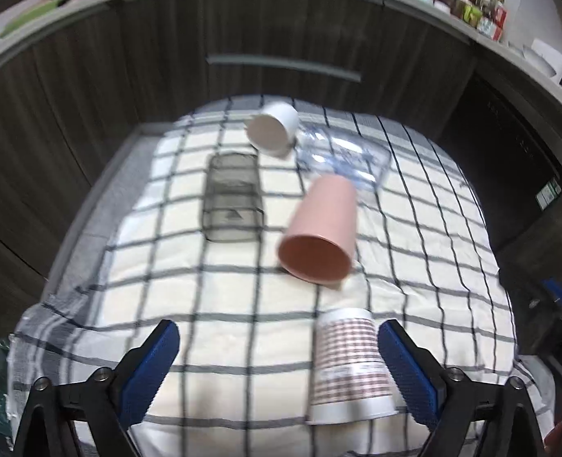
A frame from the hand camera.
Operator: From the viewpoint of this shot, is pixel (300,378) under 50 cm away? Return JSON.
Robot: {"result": true}
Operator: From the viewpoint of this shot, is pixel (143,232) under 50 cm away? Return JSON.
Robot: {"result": true}
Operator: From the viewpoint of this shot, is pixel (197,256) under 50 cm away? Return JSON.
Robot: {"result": true}
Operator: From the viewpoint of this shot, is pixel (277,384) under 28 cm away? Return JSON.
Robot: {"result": true}
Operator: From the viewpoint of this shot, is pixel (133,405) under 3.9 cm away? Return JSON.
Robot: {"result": false}
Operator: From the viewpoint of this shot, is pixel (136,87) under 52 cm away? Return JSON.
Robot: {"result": false}
